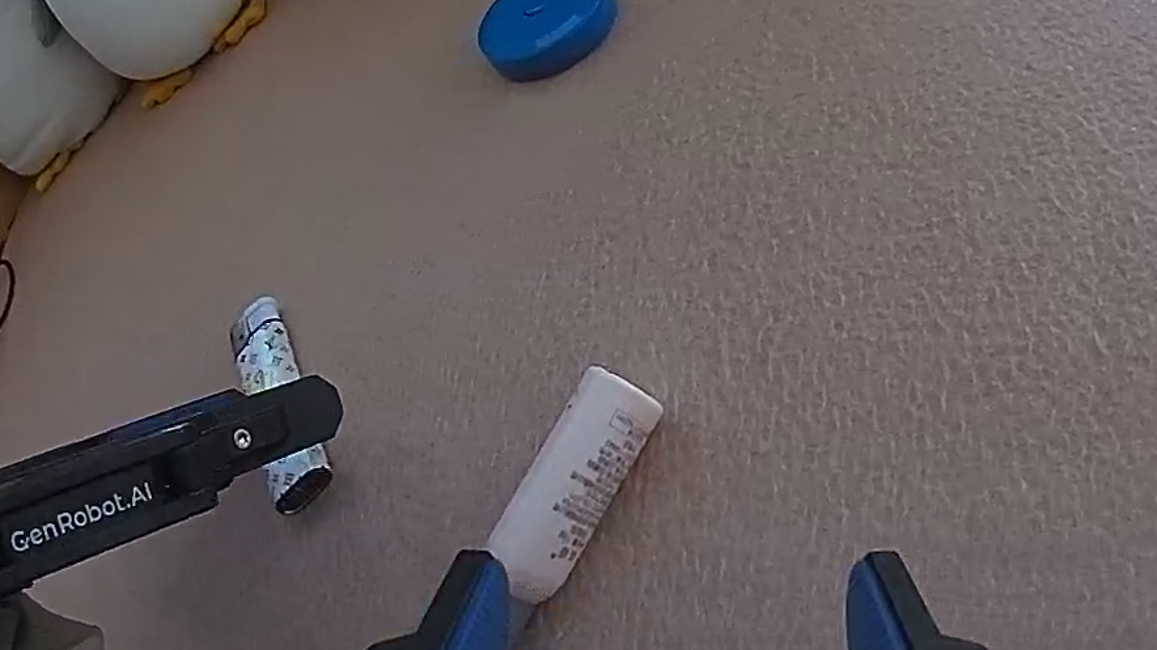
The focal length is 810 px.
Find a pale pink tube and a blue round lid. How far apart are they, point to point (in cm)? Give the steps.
Pale pink tube: pixel (577, 483), depth ≈ 17.9 cm
Blue round lid: pixel (546, 18), depth ≈ 25.5 cm
Gap across the image ≈ 14.6 cm
Depth gap = 25.5 - 17.9 = 7.6 cm
Distance = √(gap across the image² + depth gap²) = √(14.6² + 7.6²) = 16.5 cm
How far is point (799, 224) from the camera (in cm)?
20.1
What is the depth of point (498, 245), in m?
0.238
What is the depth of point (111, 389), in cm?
30.1
